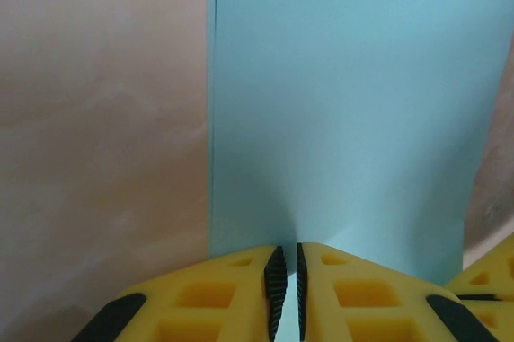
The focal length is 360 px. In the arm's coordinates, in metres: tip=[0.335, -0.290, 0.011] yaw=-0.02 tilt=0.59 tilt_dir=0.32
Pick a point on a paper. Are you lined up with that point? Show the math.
Paper: pixel (364, 23)
Where the gripper would land: (284, 258)
Gap right in the picture ≈ 0.022 m
Gap up in the picture ≈ 0.059 m
Picture right, in the arm's axes = (cos(yaw), sin(yaw)) = (cos(-0.02), sin(-0.02)) = (1.000, -0.020)
Picture up, in the arm's axes = (-sin(yaw), cos(yaw)) = (0.020, 1.000)
Move = gap right × picture right + gap up × picture up = 0.022 × (1.000, -0.020) + 0.059 × (0.020, 1.000) = (0.023, 0.059) m
Target = tip + move = (0.335, -0.290) + (0.023, 0.059) = (0.358, -0.231) m
Distance to move = √(0.023² + 0.059²) = 0.063 m
Lined up (within 0.02 m)? 0.063 ≥ 0.02, so no
